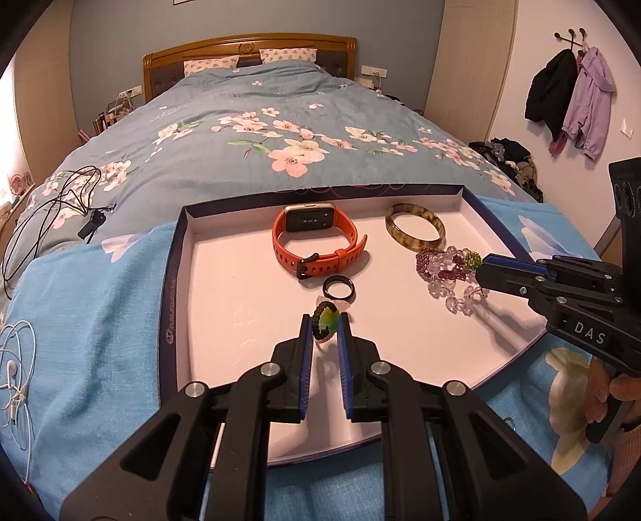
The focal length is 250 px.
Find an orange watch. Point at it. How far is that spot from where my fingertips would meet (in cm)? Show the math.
Where the fingertips would meet: pixel (322, 322), depth ≈ 13.1 cm
Orange watch: pixel (310, 216), depth ≈ 20.0 cm
Forward = object depth − fingertip depth = 20.0 − 13.1 = 6.9 cm
Right of the fingertips ≈ -1.0 cm
Down from the fingertips ≈ -6.9 cm
Total distance = √(forward² + right² + down²) = √(6.9² + (-1.0)² + (-6.9)²) = 9.8 cm
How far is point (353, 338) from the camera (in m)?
0.101
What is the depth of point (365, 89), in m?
1.280
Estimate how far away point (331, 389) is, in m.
0.126
